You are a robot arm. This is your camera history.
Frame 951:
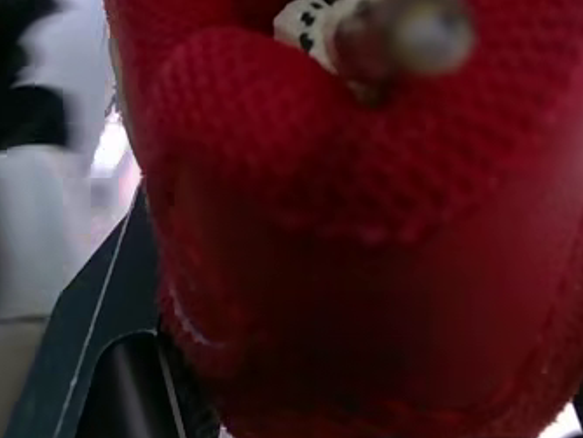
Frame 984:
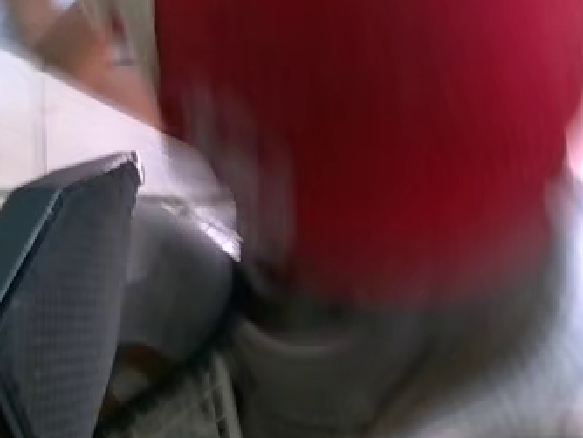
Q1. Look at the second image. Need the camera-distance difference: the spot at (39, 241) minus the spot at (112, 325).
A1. -20 millimetres

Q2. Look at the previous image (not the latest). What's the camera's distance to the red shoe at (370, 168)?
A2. 55 millimetres

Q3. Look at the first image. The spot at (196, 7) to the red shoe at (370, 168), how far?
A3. 25 millimetres

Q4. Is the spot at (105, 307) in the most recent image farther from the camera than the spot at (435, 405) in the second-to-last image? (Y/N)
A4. Y

